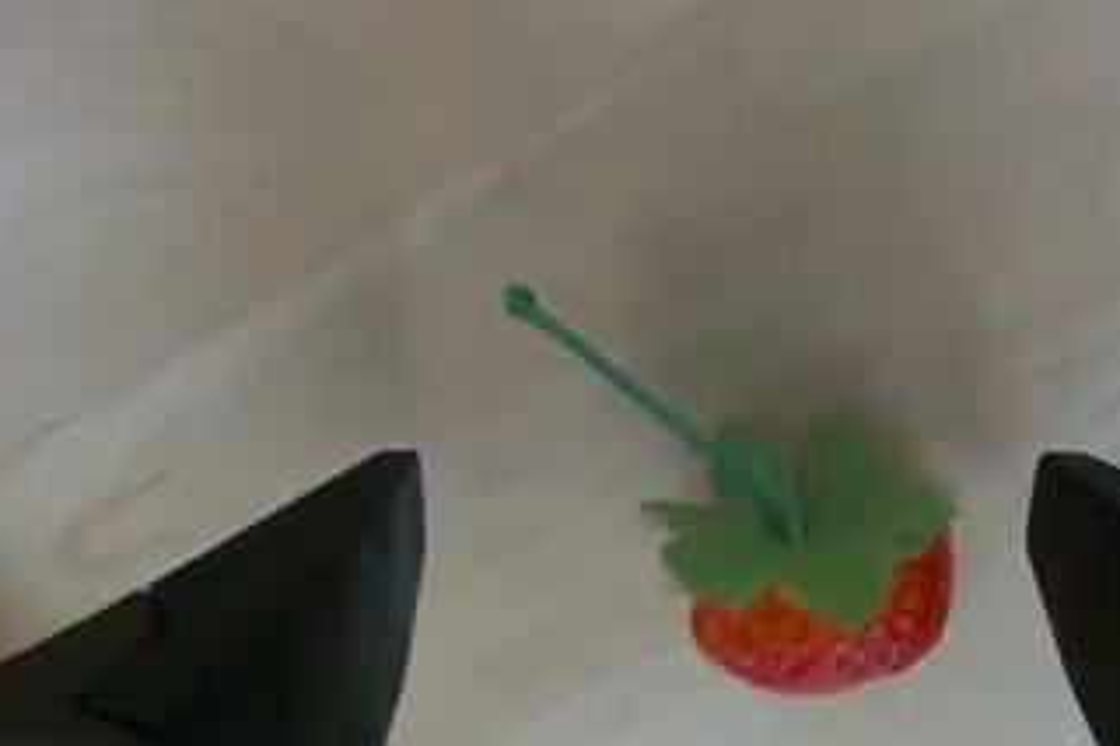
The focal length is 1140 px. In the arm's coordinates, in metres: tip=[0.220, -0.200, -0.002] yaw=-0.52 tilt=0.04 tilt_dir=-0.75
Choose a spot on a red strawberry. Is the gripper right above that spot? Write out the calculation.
Red strawberry: pixel (831, 611)
Going straight down, the gripper lands at: (698, 493)
Offset right in the image ~ 0.013 m
Offset up in the image ~ -0.008 m
Image right, in the arm's axes = (cos(yaw), sin(yaw)) = (cos(-0.52), sin(-0.52)) = (0.868, -0.497)
Image up, in the arm's axes = (-sin(yaw), cos(yaw)) = (0.497, 0.868)
Move = offset right * image right + offset up * image up = 0.013 * (0.868, -0.497) + (-0.008) * (0.497, 0.868) = (0.007, -0.013) m
New position = tip + move = (0.220, -0.200) + (0.007, -0.013) = (0.227, -0.213) m
Length of the move = sqrt(0.007**2 + (-0.013)**2) = 0.015 m
Lined up (within 0.02 m)? 0.015 < 0.02, so yes
